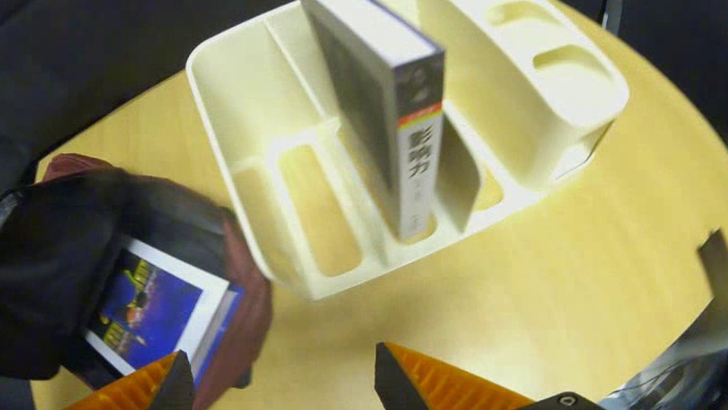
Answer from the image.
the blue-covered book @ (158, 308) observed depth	31 centimeters
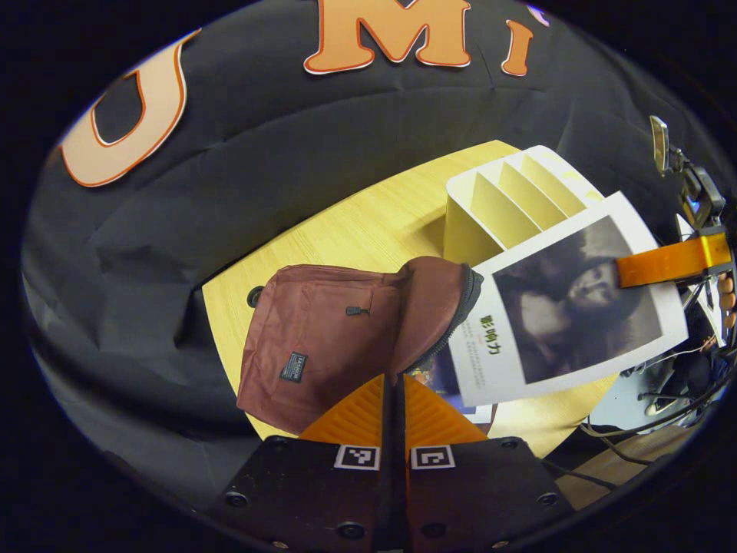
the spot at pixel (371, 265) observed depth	49 centimeters
